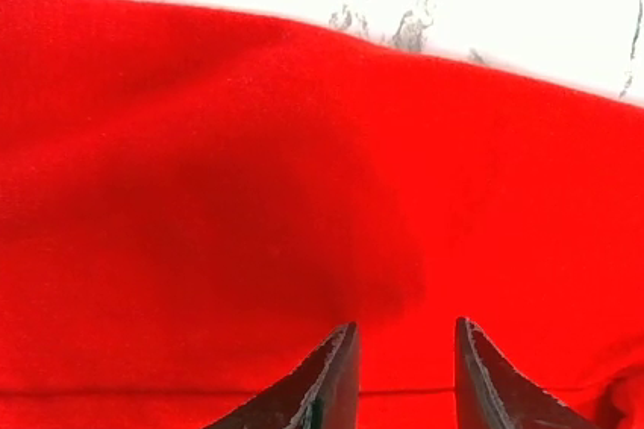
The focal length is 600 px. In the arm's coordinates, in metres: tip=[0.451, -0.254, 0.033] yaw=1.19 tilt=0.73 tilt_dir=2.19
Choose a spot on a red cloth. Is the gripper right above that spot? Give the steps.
Red cloth: pixel (167, 191)
Spot straight below the gripper: (383, 320)
Gap right in the picture ~ -0.050 m
Gap up in the picture ~ 0.038 m
Picture right, in the arm's axes = (cos(yaw), sin(yaw)) = (cos(1.19), sin(1.19)) = (0.372, 0.928)
Picture up, in the arm's axes = (-sin(yaw), cos(yaw)) = (-0.928, 0.372)
Move = gap right * picture right + gap up * picture up = -0.050 * (0.372, 0.928) + 0.038 * (-0.928, 0.372) = (-0.054, -0.032) m
New position = tip + move = (0.451, -0.254) + (-0.054, -0.032) = (0.397, -0.286) m
Length of the move = sqrt((-0.054)**2 + (-0.032)**2) = 0.063 m
Lined up (within 0.02 m)? 0.063 >= 0.02, so no
